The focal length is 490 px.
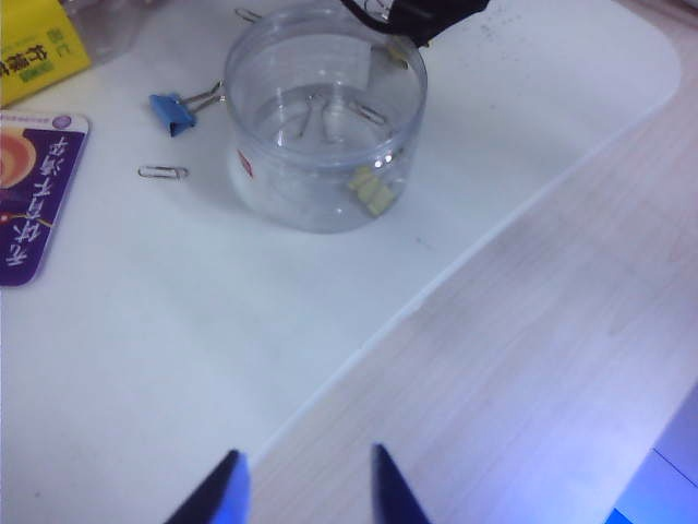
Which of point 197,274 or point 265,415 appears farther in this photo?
point 197,274

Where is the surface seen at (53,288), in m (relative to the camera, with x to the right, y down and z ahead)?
(-0.156, 0.013, 0.255)

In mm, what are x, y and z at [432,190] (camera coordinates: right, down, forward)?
(44, -43, 293)

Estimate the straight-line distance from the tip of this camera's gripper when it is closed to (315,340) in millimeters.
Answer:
157

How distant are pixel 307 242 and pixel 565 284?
0.18 metres

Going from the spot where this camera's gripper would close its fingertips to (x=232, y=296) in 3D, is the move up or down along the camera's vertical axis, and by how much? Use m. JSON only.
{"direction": "up", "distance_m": 0.021}

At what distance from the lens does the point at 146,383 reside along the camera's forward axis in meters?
0.24

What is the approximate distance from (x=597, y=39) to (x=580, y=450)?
27.8cm

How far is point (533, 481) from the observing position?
28.5cm

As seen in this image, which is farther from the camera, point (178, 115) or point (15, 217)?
point (178, 115)

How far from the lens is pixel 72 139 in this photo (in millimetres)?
289

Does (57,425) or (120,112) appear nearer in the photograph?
(57,425)

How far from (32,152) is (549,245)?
33.1 cm

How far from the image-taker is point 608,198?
0.37 meters

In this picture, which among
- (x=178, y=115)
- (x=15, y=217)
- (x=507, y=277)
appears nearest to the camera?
(x=15, y=217)

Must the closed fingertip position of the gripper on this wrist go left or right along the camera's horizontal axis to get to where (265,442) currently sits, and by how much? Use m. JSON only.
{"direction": "left", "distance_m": 0.034}

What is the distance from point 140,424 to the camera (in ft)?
0.76

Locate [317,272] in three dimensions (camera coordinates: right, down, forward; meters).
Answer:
(-0.022, 0.005, 0.267)

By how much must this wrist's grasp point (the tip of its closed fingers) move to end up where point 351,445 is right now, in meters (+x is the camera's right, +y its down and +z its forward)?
(0.005, 0.068, 0.193)

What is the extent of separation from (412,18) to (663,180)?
271 millimetres

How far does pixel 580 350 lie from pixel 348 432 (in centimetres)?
15.7

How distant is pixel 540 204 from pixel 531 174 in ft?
0.22

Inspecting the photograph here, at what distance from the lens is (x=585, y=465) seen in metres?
0.29

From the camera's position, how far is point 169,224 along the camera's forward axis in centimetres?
27.4

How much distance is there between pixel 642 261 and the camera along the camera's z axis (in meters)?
0.35

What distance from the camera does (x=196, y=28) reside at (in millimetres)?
335

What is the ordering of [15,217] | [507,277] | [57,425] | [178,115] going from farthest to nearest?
1. [507,277]
2. [178,115]
3. [15,217]
4. [57,425]
